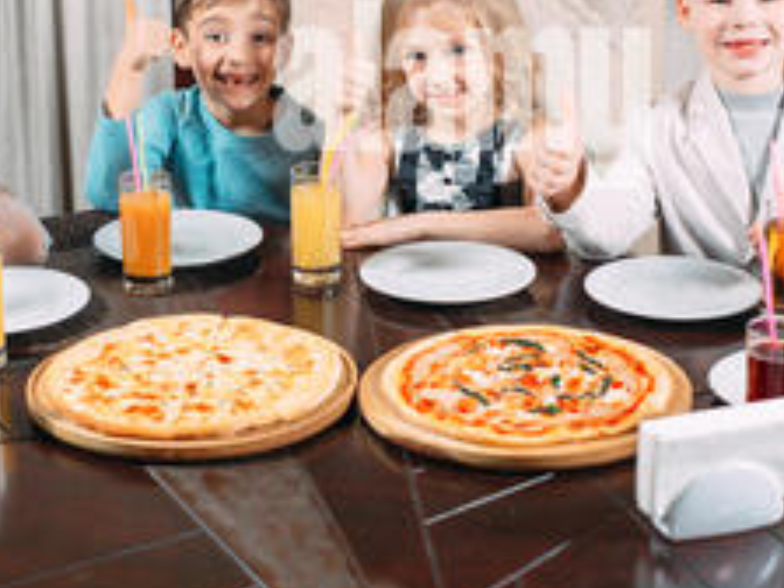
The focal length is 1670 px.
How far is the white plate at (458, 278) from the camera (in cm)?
201.8
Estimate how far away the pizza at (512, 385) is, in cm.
165.3
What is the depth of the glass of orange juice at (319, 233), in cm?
197.4
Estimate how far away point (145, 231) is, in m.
1.98
